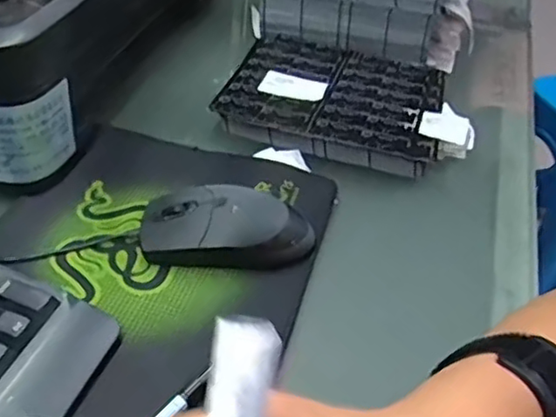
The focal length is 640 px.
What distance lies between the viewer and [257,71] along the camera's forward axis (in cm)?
58.4

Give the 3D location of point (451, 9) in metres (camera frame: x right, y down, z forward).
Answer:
(0.179, -0.205, 0.662)

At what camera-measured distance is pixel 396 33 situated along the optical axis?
0.641 m

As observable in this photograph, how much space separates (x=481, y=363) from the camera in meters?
0.281

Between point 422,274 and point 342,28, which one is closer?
point 422,274

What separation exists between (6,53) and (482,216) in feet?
1.165

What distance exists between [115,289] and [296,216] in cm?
12.7

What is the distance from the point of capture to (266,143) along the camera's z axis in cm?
53.9

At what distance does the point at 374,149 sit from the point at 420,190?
0.049 metres

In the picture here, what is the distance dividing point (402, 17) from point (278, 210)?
304 mm

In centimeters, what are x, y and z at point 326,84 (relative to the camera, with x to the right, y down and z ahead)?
(4.4, -11.1, 57.6)

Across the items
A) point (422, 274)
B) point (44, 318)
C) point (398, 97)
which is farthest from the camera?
point (398, 97)

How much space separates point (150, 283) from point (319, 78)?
27.5 centimetres

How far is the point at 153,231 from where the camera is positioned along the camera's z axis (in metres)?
0.416

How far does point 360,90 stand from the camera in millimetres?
579

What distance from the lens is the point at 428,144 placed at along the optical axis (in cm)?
52.4

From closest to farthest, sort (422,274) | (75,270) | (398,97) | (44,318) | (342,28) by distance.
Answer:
1. (44,318)
2. (75,270)
3. (422,274)
4. (398,97)
5. (342,28)

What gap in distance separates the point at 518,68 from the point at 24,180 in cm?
52.9

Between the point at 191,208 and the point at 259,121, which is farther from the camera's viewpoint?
the point at 259,121

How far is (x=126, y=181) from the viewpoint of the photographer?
0.517 meters

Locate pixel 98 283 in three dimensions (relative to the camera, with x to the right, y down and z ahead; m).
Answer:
(-0.113, 0.047, 0.404)

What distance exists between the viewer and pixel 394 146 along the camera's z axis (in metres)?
0.509

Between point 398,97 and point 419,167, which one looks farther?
point 398,97
